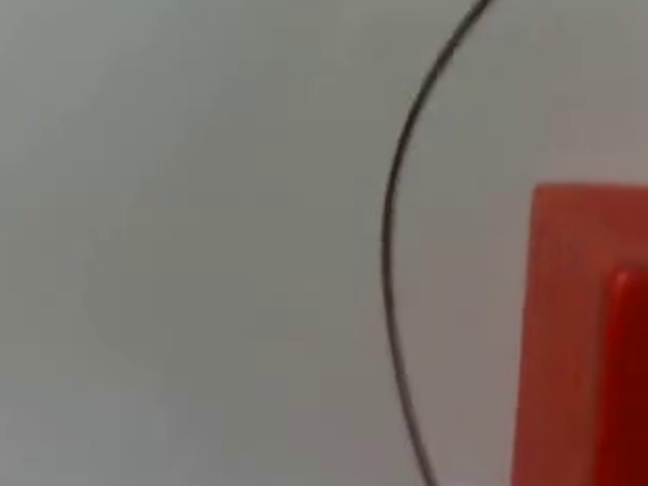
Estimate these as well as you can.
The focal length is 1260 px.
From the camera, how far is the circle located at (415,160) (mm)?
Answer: 143 millimeters.
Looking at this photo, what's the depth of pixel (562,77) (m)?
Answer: 0.142 meters.
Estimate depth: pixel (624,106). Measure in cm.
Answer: 14.2 centimeters.
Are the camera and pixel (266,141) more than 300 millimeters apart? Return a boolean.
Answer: False
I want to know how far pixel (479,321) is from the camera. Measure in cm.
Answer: 14.5 centimeters.
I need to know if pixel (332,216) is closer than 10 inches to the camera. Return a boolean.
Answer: True
